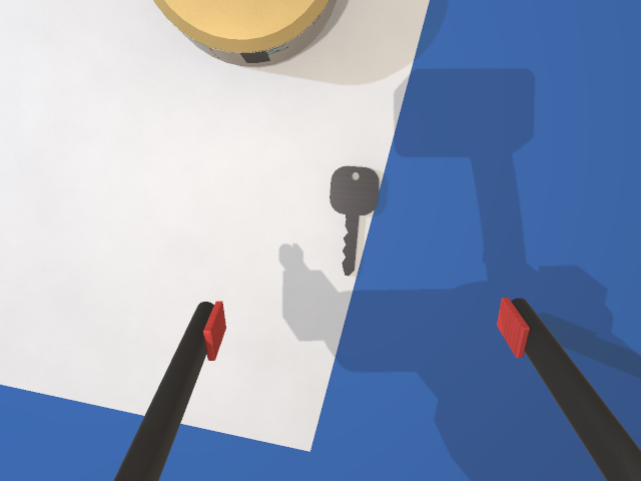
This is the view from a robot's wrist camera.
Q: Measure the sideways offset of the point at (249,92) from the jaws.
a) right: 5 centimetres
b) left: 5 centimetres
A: b
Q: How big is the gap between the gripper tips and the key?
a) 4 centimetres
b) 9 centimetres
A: b
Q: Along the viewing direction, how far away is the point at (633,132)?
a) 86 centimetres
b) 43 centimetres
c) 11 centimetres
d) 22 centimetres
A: d
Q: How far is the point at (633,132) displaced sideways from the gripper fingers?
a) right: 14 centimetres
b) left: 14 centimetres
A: a
